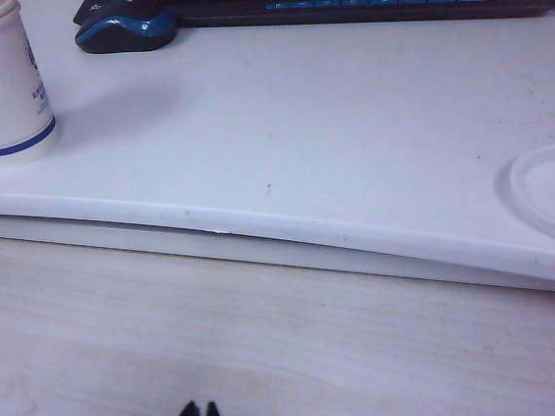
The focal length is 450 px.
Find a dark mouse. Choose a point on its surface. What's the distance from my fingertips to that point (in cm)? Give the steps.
Where the fingertips would meet: pixel (204, 408), depth ≈ 9.6 cm
Dark mouse: pixel (128, 25), depth ≈ 39.5 cm
Forward = object depth - fingertip depth = 39.5 - 9.6 = 29.9 cm
Right of the fingertips ≈ -9.5 cm
Down from the fingertips ≈ -22.1 cm
Distance = sqrt(forward^2 + right^2 + down^2) = sqrt(29.9^2 + (-9.5)^2 + (-22.1)^2) = 38.4 cm
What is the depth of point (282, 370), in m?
0.240
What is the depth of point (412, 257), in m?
0.216
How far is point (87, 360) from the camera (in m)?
0.258
